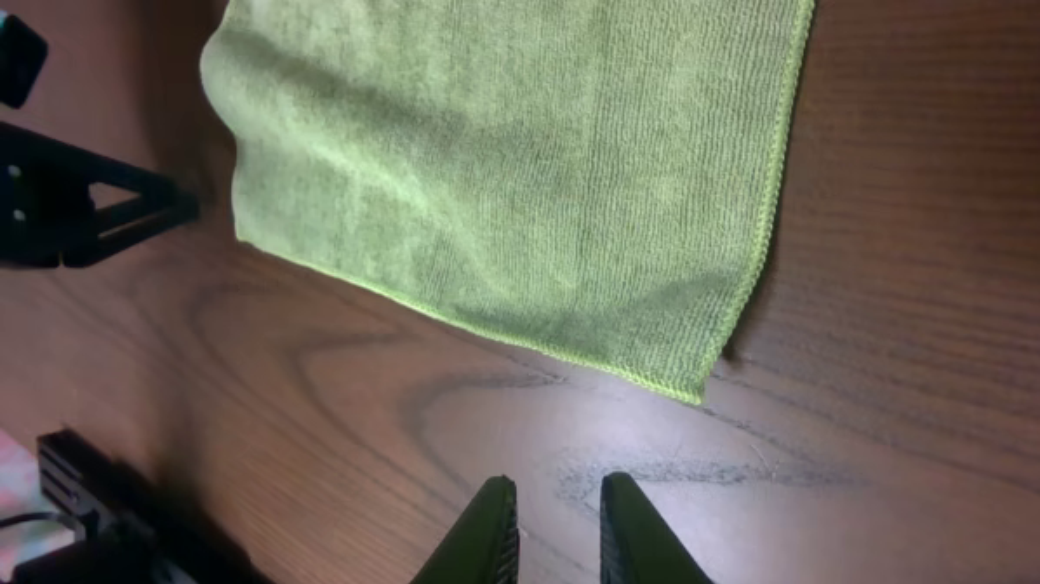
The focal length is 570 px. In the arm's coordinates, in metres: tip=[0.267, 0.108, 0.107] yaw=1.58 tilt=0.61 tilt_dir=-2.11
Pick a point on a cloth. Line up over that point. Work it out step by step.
Cloth: pixel (512, 155)
Spot straight below the gripper: (726, 374)
Gap right in the image ≈ -0.089 m
Gap up in the image ≈ 0.081 m
Image right, in the arm's axes = (cos(yaw), sin(yaw)) = (cos(1.58), sin(1.58)) = (-0.009, 1.000)
Image up, in the arm's axes = (-sin(yaw), cos(yaw)) = (-1.000, -0.009)
Move = gap right * image right + gap up * image up = -0.089 * (-0.009, 1.000) + 0.081 * (-1.000, -0.009) = (-0.080, -0.090) m
Goal = tip + move = (0.267, 0.108) + (-0.080, -0.090) = (0.187, 0.018) m
Distance to move = sqrt((-0.080)^2 + (-0.090)^2) = 0.120 m
Lined up before moving (within 0.02 m)? 0.120 >= 0.02, so no
